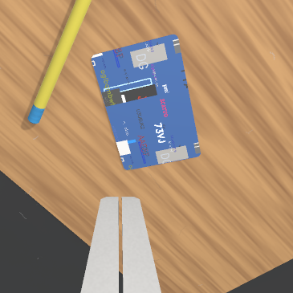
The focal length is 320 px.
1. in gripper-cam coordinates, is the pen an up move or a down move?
Up, in the camera frame.
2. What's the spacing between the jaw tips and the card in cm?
11.3 centimeters, roughly.
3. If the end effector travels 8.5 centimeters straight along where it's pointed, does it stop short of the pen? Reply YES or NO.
YES
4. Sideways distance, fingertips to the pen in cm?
About 2.7 centimeters left.
